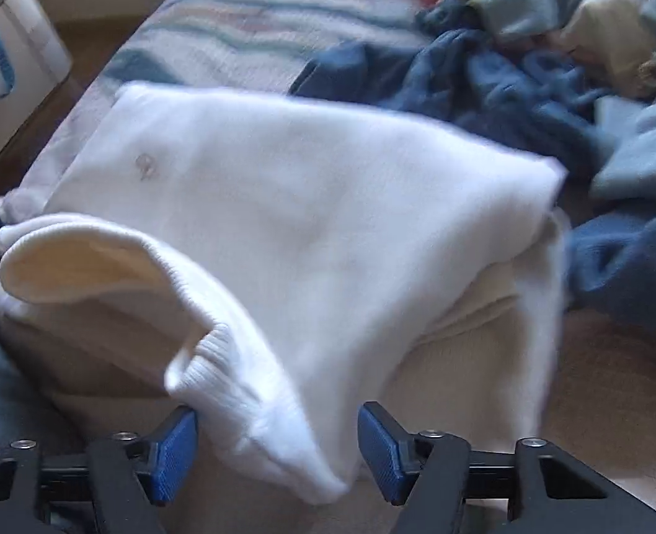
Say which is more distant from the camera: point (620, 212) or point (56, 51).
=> point (56, 51)
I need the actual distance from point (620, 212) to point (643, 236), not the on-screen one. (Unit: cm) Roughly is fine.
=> 5 cm
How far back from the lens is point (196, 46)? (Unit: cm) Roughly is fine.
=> 38 cm
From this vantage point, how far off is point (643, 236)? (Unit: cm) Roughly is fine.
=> 17 cm
